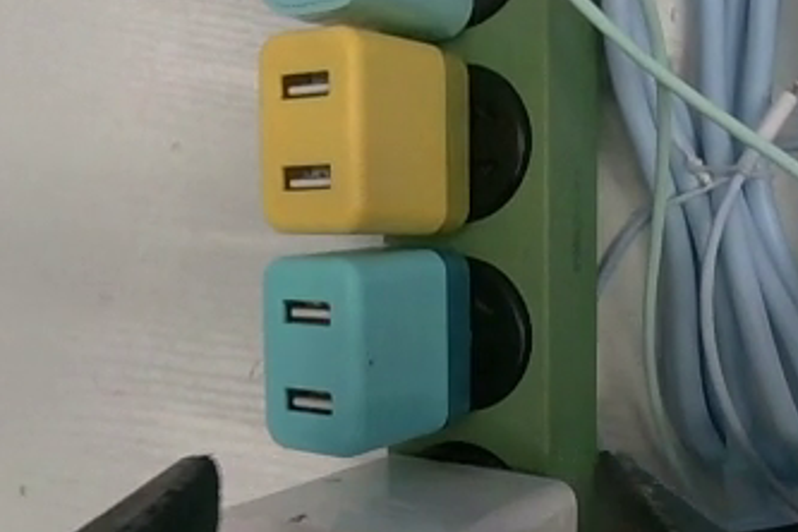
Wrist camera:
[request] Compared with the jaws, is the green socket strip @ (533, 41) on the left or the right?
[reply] I'm going with right.
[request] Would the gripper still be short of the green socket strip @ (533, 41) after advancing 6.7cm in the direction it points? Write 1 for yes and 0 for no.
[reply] 1
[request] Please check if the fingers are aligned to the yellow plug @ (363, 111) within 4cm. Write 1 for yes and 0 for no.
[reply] 1
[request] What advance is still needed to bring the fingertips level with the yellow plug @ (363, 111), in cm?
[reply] 6.3cm or so.
